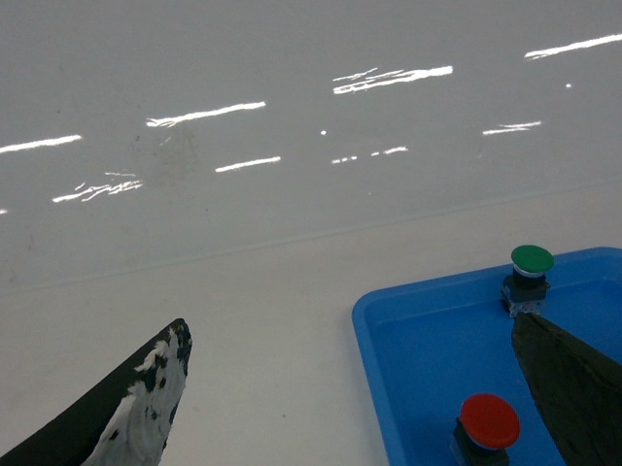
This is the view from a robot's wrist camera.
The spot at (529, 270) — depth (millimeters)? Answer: around 381 millimeters
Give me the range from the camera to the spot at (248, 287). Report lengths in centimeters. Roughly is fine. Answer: around 53 centimeters
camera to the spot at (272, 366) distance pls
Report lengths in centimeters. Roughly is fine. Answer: around 42 centimeters
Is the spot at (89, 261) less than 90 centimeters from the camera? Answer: yes
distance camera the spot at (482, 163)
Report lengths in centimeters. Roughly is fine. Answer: around 60 centimeters
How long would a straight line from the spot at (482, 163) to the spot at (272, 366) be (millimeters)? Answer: around 436 millimeters
